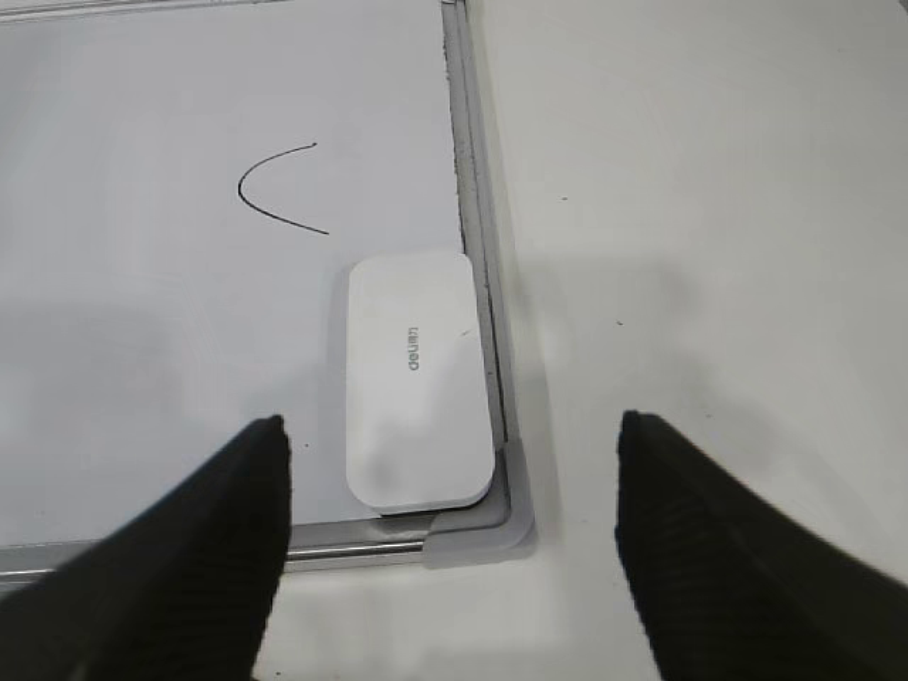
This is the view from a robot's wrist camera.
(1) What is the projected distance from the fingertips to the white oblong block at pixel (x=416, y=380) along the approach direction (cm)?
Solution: 17.5 centimeters
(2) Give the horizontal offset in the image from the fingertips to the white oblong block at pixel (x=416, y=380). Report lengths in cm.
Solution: left by 1.2 centimeters
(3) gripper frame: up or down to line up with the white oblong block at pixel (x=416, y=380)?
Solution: down
